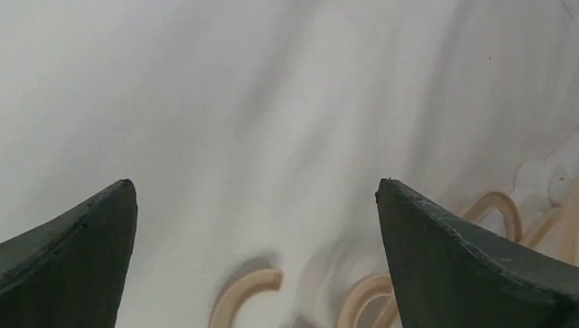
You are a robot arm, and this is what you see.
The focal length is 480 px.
- So how far away from us is pixel (225, 33) in this picture? Roughly is fine. Tell me briefly.
- Somewhere near 322 mm.
- the depth at pixel (332, 62)? Roughly is fine. Tell me briefly.
- Around 373 mm.
- Quick sanity check: pixel (103, 215) more than 80 mm out from the camera? Return a boolean.
- True
- From this vantage point, how far off is pixel (230, 26)? Roughly is fine. Tell me briefly.
- 325 mm, roughly.
- Could you check which is nearer to the camera, pixel (34, 208) or pixel (117, 192)? Answer in a sentence.
- That would be pixel (117, 192).
- Tell me the distance from the viewpoint to pixel (424, 32). Roughly is fine. Tell me briefly.
- 431 mm.
